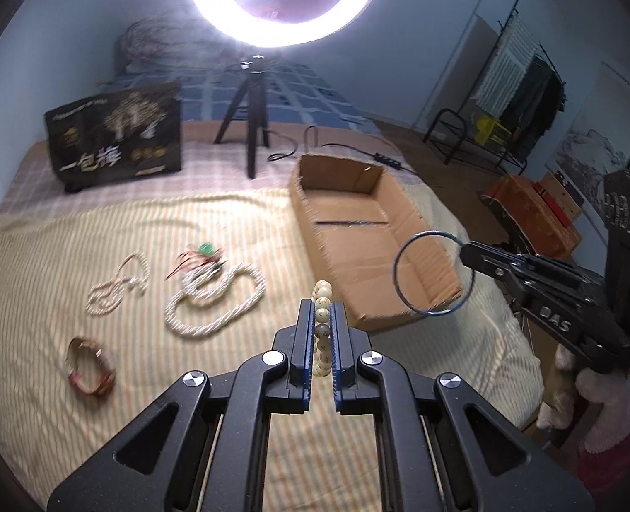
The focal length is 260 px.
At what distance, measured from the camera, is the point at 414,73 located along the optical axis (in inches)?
60.18

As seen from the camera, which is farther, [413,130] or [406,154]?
[413,130]

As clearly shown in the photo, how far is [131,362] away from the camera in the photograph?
18.6cm

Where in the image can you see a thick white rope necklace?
(216, 305)

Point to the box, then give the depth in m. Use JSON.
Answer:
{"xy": [307, 214], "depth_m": 0.288}

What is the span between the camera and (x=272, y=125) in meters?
0.534

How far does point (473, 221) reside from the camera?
49.81 inches

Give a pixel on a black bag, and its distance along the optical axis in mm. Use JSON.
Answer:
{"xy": [117, 135], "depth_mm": 258}

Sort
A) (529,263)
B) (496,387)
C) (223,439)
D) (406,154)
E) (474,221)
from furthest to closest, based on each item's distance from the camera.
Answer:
(406,154) → (474,221) → (496,387) → (529,263) → (223,439)

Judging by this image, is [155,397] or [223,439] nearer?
[223,439]

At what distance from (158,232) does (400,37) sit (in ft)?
6.478

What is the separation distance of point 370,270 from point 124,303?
30.6 centimetres

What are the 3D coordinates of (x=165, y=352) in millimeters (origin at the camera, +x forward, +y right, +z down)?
(206, -145, 96)

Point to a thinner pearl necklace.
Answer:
[112, 288]

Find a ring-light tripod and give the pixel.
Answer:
(249, 119)

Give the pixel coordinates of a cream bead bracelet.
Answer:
[322,303]

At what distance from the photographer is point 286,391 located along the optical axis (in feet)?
0.230

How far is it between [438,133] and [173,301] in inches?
99.97

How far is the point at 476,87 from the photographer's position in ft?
4.273

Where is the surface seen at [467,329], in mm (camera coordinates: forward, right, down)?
(322, 227, 114)

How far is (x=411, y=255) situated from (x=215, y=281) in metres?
0.277

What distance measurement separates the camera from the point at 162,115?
280 mm

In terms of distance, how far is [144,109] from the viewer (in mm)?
258
